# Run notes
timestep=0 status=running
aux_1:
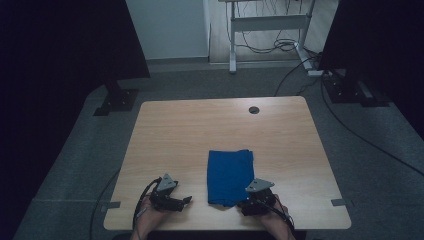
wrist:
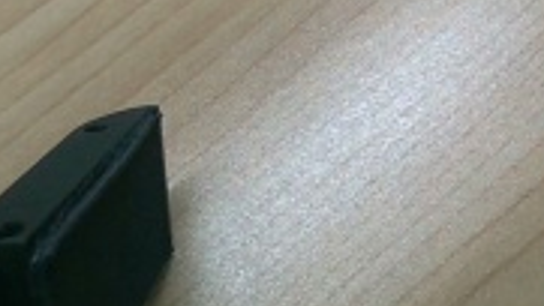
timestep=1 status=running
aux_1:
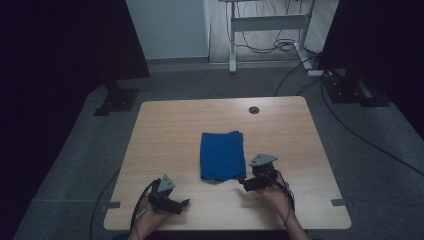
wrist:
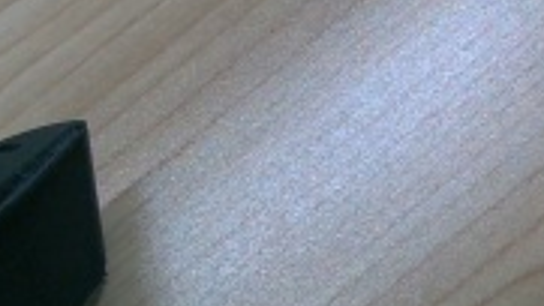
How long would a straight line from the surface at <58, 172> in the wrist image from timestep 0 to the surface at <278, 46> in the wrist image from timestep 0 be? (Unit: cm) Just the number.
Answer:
5.7
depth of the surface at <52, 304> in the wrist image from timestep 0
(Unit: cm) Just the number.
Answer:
6.6
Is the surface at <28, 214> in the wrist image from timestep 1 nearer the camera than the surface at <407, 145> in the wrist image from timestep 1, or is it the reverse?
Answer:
surface at <28, 214> in the wrist image from timestep 1
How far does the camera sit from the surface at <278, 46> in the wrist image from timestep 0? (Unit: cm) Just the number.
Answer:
12.3
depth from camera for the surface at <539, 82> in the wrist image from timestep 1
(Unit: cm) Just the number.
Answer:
10.5
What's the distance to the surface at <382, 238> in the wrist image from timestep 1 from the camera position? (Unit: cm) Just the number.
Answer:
9.8
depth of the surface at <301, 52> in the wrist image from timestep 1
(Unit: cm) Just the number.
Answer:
11.3
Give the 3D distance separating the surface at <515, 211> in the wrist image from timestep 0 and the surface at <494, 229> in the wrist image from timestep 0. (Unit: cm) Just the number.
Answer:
0.5
